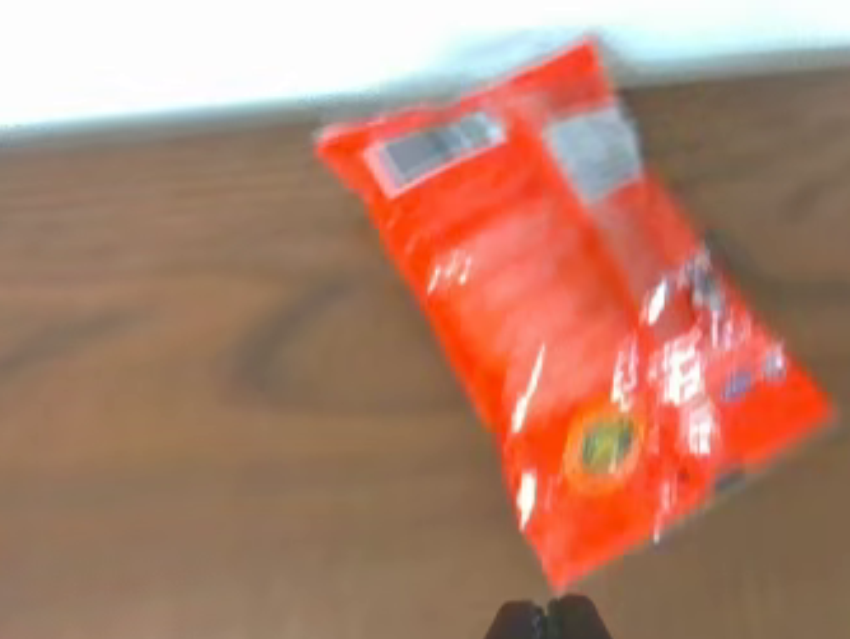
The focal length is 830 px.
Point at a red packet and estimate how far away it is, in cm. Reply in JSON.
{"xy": [640, 390], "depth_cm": 26.6}
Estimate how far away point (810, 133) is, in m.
0.33
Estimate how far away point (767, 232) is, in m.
0.32
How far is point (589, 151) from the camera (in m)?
0.28
